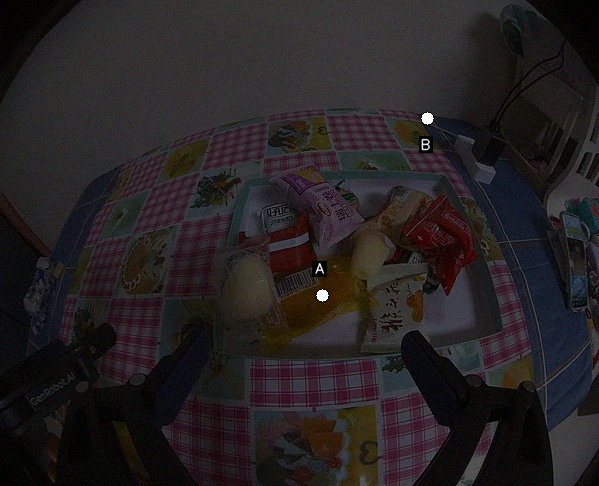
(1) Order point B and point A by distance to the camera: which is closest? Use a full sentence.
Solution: Between point B and point A, the one that comes first in depth is point A.
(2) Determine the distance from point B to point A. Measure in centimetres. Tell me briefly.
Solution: Straight-line distance, point B to point A: 52.6 cm.
